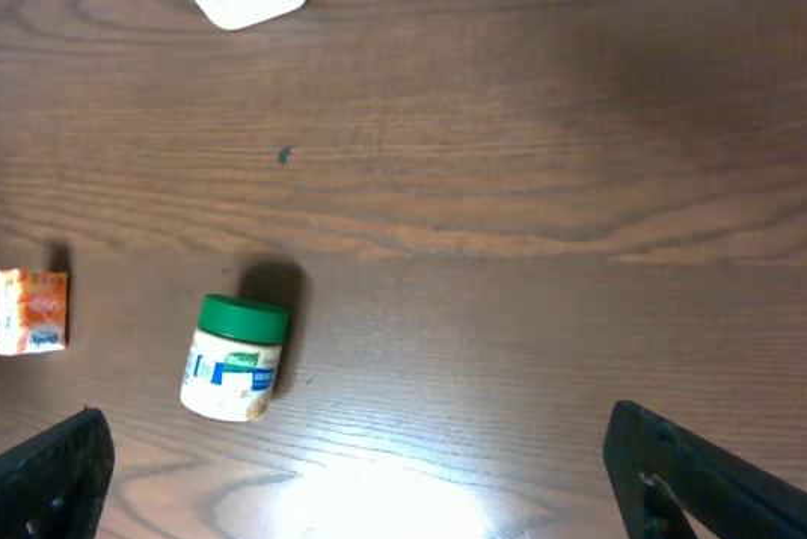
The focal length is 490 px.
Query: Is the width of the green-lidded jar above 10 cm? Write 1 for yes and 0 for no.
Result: 0
